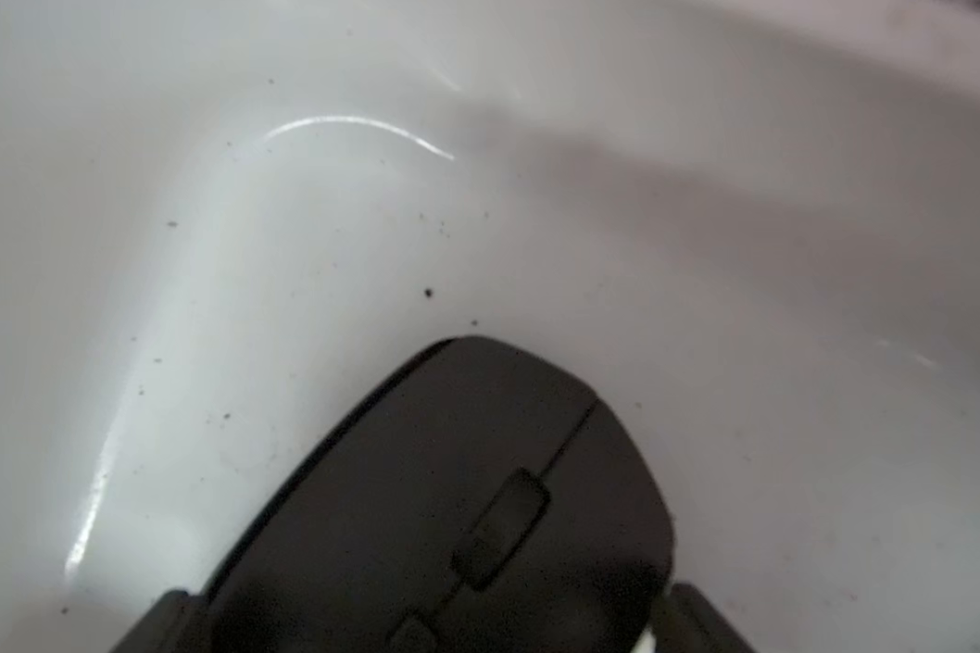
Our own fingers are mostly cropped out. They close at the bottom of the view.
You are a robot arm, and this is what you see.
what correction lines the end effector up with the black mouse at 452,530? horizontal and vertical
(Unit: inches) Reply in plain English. Lining the jaws up with the black mouse at 452,530 requires a translation of 0.2 inches right and 0.6 inches up.
